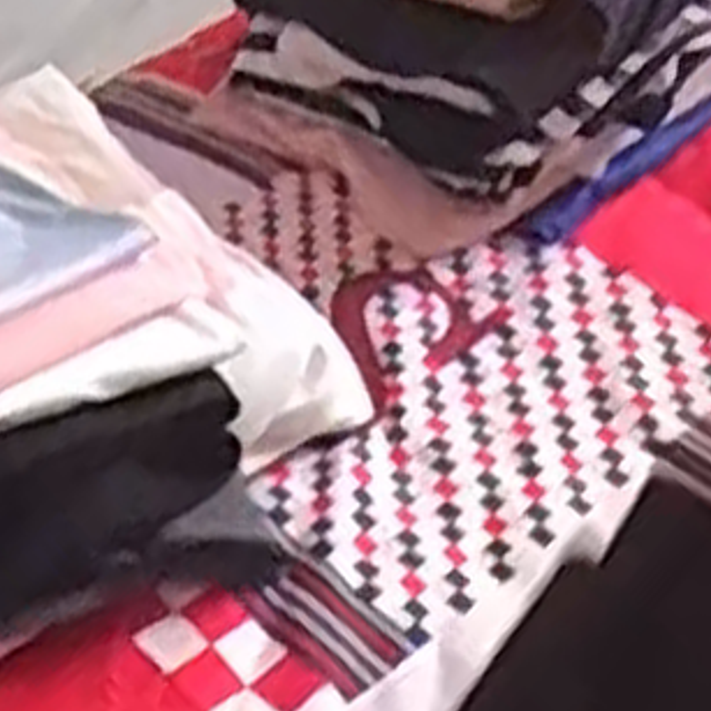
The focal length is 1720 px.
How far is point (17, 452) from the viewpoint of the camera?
71.4 centimetres

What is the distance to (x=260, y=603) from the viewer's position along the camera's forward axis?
0.816m

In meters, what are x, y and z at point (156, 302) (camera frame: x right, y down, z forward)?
(-0.091, -0.024, 0.781)

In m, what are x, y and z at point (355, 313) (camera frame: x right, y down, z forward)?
(0.000, -0.023, 0.963)

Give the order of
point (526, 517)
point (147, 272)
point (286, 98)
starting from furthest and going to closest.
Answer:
point (286, 98)
point (526, 517)
point (147, 272)

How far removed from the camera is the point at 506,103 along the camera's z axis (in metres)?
0.982

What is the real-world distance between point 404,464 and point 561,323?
145 millimetres

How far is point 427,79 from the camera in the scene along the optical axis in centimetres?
100.4

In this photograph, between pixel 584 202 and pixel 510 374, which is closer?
pixel 510 374

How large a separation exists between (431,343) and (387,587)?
7.02 inches

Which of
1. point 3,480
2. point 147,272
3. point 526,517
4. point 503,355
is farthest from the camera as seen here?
point 503,355

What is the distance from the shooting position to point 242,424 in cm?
81.4

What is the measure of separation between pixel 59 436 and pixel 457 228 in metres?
0.360

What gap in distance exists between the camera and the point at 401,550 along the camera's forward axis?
2.767 feet

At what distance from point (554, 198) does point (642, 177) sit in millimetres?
69

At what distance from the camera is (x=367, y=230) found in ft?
3.359

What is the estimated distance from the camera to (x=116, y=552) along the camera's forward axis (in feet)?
2.482

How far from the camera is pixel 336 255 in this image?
100.8 cm

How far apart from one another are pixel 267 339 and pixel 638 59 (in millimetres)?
294

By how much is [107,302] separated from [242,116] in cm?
35.8

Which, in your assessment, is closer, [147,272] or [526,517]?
[147,272]

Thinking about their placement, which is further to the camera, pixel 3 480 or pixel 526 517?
pixel 526 517

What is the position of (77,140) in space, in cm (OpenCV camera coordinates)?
(-15.7, -12.2, 96.2)
